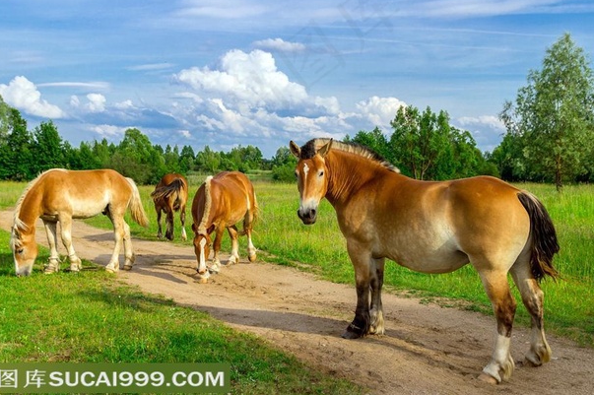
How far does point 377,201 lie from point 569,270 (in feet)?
23.2

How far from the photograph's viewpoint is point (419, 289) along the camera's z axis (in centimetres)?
989

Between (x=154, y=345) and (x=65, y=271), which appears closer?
(x=154, y=345)

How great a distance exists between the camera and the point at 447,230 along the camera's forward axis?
18.7 feet

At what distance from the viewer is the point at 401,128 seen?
43.2 metres

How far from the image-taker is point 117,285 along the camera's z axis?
31.1ft

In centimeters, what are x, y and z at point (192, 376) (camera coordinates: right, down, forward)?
(-113, 194, 506)

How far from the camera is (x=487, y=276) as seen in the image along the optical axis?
18.1 ft

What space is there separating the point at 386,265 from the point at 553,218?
879 centimetres

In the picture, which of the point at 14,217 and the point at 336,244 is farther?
the point at 336,244

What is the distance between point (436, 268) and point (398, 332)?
5.30 ft

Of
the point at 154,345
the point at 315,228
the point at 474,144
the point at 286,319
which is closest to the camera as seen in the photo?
the point at 154,345

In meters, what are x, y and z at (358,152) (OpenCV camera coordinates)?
(0.90, -0.67, 6.90)

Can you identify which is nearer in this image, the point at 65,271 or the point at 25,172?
the point at 65,271

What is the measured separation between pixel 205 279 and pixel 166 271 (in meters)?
1.60

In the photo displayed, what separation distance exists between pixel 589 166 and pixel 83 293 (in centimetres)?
3560

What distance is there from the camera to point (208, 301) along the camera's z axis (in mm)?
8596

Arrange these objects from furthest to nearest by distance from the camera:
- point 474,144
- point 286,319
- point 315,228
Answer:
point 474,144, point 315,228, point 286,319

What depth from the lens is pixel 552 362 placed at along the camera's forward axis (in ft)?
20.3

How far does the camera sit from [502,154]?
68131 mm

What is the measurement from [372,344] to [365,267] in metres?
1.04

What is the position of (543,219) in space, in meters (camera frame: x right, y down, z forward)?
(2.87, 0.25, 5.54)

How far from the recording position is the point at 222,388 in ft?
15.9
